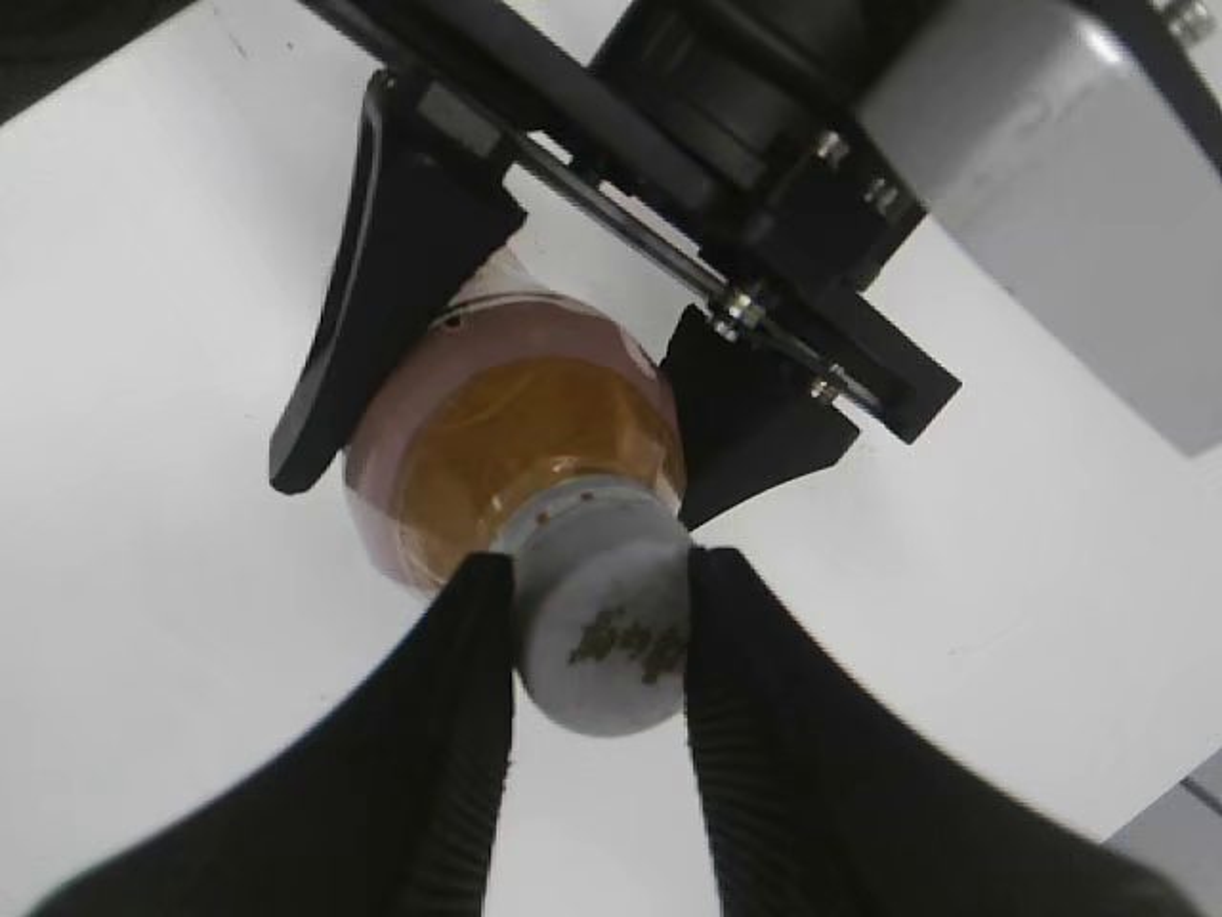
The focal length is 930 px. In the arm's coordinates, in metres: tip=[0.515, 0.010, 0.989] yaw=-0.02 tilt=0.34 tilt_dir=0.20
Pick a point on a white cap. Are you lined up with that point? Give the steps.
White cap: at (608, 637)
Where the gripper would land: (606, 619)
Error right in the picture ≈ -0.001 m
Error up in the picture ≈ -0.001 m
Picture right, in the arm's axes = (cos(yaw), sin(yaw)) = (cos(-0.02), sin(-0.02)) = (1.000, -0.020)
Picture up, in the arm's axes = (-sin(yaw), cos(yaw)) = (0.020, 1.000)
Move = error right * picture right + error up * picture up = -0.001 * (1.000, -0.020) + (-0.001) * (0.020, 1.000) = (-0.001, -0.001) m
New position = tip + move = (0.515, 0.010) + (-0.001, -0.001) = (0.514, 0.009) m
Length of the move = sqrt((-0.001)^2 + (-0.001)^2) = 0.001 m
Lined up (within 0.02 m)? 0.001 < 0.02, so yes
